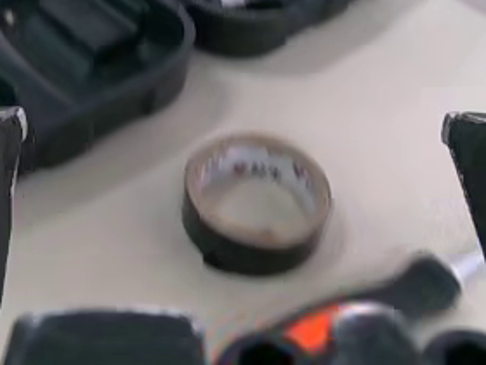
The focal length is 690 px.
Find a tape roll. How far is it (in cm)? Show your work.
Location: (256, 197)
Opposite edges: (185, 200), (332, 208)
Size in pixels = sqrt((332 - 185)**2 + (208 - 200)**2) = 147 px
Real size ~ 4.8 cm
Distance = focal length * real size / size in pixels = 690 * 4.8 / 147 = 22.5 cm
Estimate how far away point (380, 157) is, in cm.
26.7
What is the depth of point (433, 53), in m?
0.32
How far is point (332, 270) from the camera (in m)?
0.23
